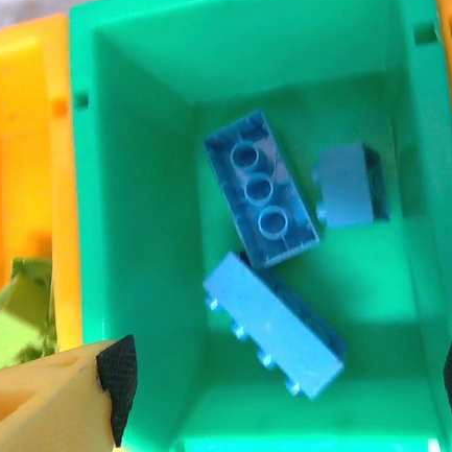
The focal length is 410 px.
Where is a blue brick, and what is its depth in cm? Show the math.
Position in the image: (296, 341)
Opposite edges: (217, 266), (331, 380)
Size in the image = sqrt((331 - 217)^2 + (380 - 266)^2) = 161 px
Actual size ≈ 6.3 cm
Depth = focal length * actual size / size in the image = 410 * 6.3 / 161 = 16.0 cm
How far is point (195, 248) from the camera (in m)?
0.19
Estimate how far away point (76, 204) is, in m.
0.14
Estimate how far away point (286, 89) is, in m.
0.20
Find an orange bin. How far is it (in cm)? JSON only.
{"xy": [13, 169], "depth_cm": 23.2}
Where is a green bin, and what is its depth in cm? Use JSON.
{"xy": [322, 40], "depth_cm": 16.3}
